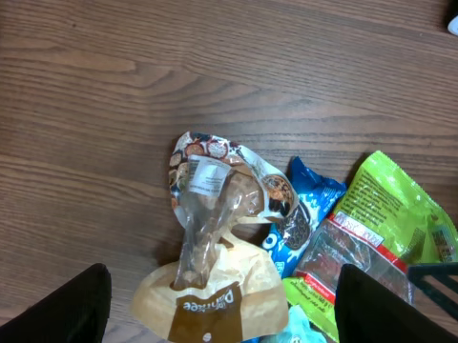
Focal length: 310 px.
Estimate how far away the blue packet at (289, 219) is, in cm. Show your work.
Actual size ≈ 9.1 cm
Edge pixels: (268, 253), (319, 175)
Size in the image = sqrt((319 - 268)^2 + (253 - 175)^2) = 93 px
Distance = focal length * actual size / size in the image = 310 * 9.1 / 93 = 30.3 cm
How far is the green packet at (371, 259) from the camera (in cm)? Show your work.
Actual size ≈ 11.7 cm
Edge pixels: (327, 218), (412, 298)
Size in the image = sqrt((412 - 327)^2 + (298 - 218)^2) = 117 px
Distance = focal length * actual size / size in the image = 310 * 11.7 / 117 = 31.0 cm
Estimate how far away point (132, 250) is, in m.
0.333
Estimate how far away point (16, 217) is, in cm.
32.7
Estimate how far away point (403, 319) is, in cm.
6.0
